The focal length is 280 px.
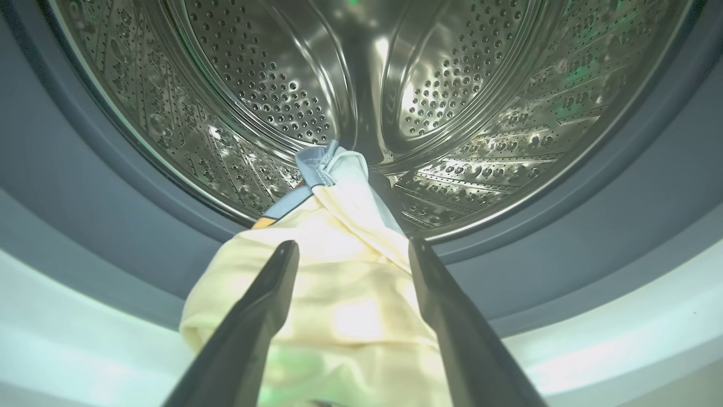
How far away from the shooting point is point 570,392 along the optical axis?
0.567 ft

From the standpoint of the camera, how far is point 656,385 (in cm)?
15.7

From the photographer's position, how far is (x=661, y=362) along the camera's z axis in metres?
0.155

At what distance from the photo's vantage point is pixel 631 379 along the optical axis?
16.3 centimetres

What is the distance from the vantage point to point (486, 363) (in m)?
0.060

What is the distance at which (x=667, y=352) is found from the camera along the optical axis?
150 millimetres
